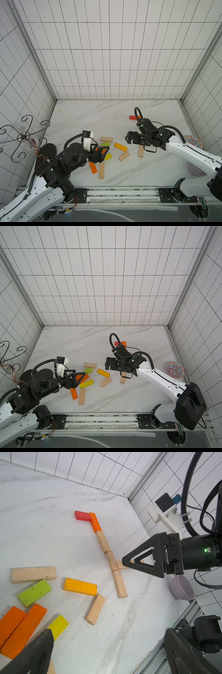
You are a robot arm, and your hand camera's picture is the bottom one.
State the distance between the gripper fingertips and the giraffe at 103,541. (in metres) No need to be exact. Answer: 0.40 m
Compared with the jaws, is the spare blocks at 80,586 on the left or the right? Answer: Left
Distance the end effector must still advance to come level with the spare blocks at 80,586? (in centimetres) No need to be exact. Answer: 21 cm
